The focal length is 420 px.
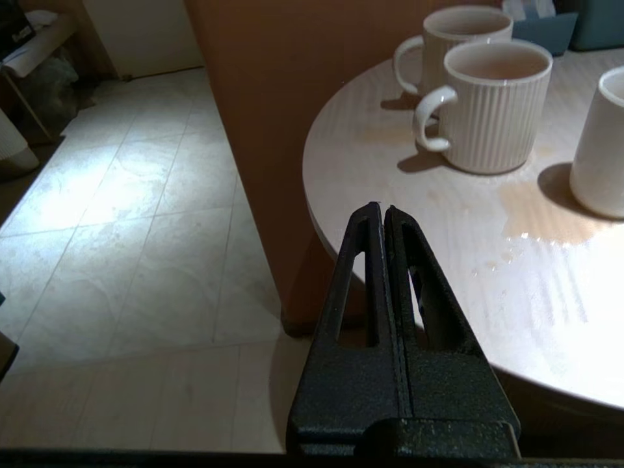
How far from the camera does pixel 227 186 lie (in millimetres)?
1578

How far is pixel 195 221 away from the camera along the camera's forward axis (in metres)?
1.470

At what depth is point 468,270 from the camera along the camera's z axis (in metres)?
0.325

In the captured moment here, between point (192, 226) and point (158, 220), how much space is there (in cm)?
13.5

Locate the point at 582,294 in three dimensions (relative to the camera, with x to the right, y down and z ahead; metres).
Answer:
(0.197, 0.044, 0.292)

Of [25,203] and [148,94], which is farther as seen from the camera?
[148,94]

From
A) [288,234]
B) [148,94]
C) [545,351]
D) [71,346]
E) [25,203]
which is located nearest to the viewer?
[545,351]

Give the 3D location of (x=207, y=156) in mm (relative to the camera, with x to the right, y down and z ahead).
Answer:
(-417, -308, 1730)

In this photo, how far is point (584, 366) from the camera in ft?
0.832

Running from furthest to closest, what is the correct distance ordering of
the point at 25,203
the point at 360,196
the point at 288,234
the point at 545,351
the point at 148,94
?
the point at 148,94 → the point at 25,203 → the point at 288,234 → the point at 360,196 → the point at 545,351

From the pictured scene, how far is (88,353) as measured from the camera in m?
1.172

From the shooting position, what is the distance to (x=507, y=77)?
406 mm

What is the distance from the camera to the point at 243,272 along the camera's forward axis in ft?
4.202

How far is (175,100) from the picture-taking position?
2.086m

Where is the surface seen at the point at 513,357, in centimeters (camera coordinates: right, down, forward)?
(13.2, 8.1, 26.7)

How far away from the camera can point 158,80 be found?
2.244m

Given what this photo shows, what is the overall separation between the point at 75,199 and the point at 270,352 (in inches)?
42.24

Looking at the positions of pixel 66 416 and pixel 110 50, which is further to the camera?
pixel 110 50

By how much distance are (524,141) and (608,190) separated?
0.289ft

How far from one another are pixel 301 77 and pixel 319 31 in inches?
3.01

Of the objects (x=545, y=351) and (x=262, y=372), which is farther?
(x=262, y=372)

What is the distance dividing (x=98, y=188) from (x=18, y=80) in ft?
1.958

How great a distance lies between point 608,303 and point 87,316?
4.300 feet
